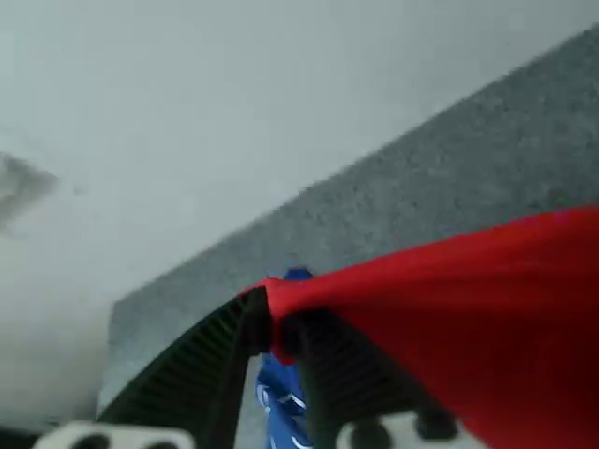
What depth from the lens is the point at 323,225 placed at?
54.6 centimetres

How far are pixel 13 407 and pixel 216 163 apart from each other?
2.664 ft

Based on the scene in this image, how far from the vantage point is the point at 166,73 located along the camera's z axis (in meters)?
0.42

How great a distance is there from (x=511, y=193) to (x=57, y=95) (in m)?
0.46

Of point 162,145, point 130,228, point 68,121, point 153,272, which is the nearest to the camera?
point 68,121

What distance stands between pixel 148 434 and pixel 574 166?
0.45m

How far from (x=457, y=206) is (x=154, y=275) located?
17.85 inches

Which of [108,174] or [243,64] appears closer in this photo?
[243,64]

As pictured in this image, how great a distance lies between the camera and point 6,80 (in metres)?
0.40

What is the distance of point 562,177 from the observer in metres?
0.40

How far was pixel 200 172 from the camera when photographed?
526 millimetres

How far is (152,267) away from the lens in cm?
64.2

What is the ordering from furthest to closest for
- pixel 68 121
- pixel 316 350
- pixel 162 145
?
pixel 162 145, pixel 68 121, pixel 316 350

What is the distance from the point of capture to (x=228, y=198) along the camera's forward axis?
565mm

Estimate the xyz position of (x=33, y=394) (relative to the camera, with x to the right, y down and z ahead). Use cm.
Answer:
(-56.0, 35.7, 88.5)

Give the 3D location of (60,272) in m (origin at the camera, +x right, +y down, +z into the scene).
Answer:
(-0.347, 0.069, 0.614)

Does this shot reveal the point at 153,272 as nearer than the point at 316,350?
No

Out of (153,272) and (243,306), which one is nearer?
(243,306)

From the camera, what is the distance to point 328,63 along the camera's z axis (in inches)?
17.49

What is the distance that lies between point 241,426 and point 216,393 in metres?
0.41

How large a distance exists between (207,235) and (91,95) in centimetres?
24.9

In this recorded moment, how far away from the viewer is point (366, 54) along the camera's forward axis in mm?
442

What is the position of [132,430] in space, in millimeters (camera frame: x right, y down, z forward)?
(-29, 35, 73)
